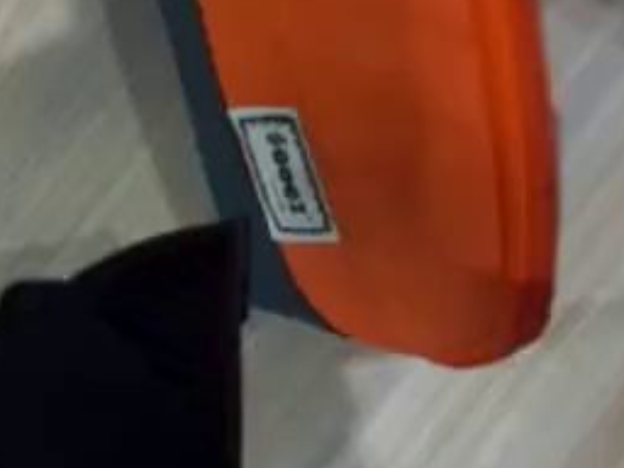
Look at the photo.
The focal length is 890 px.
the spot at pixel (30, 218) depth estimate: 25 centimetres.
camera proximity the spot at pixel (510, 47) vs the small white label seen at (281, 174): The spot at pixel (510, 47).
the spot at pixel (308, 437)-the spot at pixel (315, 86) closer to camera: The spot at pixel (315, 86).
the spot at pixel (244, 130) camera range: 22 centimetres.
